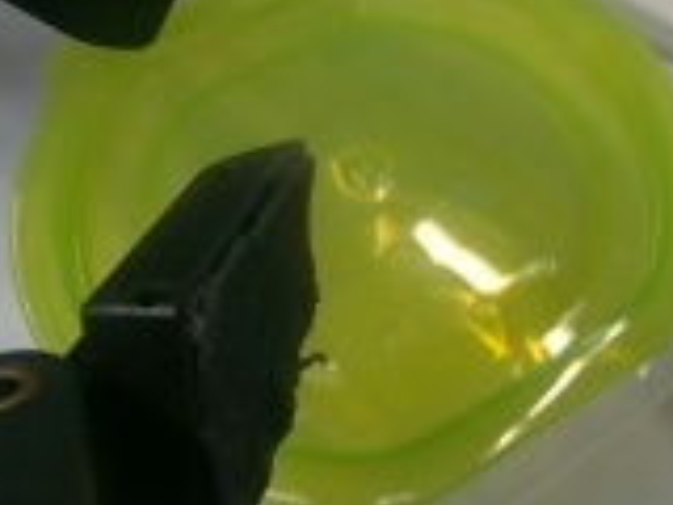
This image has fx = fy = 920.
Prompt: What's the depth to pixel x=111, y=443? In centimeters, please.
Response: Pixel x=111, y=443 sits about 7.8 cm away.

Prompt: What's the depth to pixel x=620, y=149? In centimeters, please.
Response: Pixel x=620, y=149 sits about 13.2 cm away.

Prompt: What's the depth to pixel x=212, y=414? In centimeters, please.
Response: Pixel x=212, y=414 sits about 7.6 cm away.

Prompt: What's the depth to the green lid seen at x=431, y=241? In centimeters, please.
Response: The green lid seen at x=431, y=241 sits about 13.2 cm away.

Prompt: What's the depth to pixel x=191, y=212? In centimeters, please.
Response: Pixel x=191, y=212 sits about 8.8 cm away.

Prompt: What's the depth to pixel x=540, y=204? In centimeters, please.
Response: Pixel x=540, y=204 sits about 13.1 cm away.

